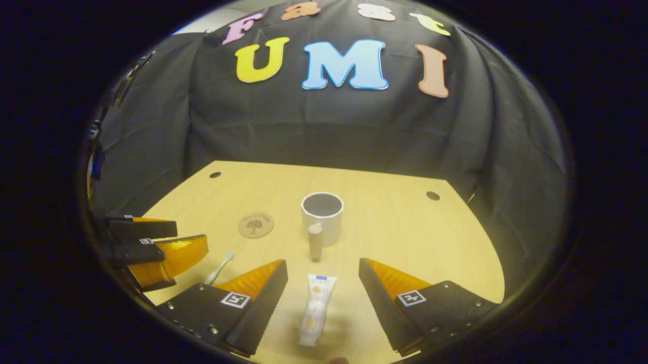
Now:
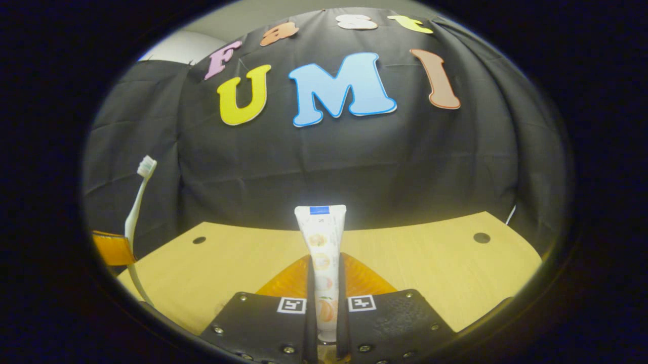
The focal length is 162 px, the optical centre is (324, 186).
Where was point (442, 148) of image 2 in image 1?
[418, 123]
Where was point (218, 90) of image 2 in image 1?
[237, 53]
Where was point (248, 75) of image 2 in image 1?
[267, 43]
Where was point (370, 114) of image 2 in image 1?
[366, 88]
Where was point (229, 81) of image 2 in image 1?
[248, 47]
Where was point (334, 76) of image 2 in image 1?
[342, 54]
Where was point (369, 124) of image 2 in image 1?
[363, 95]
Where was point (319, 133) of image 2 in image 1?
[322, 96]
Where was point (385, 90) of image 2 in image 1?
[381, 72]
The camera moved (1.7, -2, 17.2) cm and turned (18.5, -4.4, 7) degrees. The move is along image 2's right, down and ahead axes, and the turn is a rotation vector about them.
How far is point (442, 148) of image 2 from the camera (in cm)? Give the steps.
In image 1: (418, 123)
Lens distortion: too large to triangulate
Depth by eye ~ 42.6 cm
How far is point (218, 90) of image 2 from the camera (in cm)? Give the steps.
In image 1: (237, 53)
Lens distortion: too large to triangulate
Depth by eye ~ 56.7 cm
